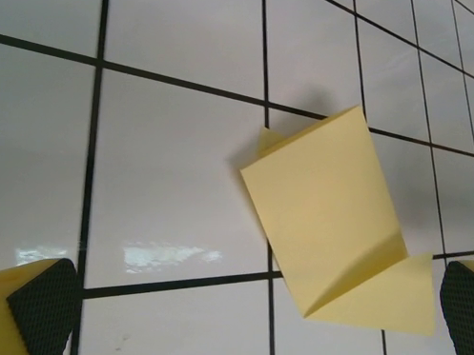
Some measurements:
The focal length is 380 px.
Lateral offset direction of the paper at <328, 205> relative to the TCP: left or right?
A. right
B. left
A
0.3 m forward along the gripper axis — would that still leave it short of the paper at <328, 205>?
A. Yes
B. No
B
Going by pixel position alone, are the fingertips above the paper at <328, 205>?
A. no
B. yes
A
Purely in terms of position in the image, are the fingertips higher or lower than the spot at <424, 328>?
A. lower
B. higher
B
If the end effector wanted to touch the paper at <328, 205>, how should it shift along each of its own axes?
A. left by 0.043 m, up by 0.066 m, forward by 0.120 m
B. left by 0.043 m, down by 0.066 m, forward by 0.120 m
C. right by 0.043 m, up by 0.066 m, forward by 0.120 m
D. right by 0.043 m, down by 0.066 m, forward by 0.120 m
D
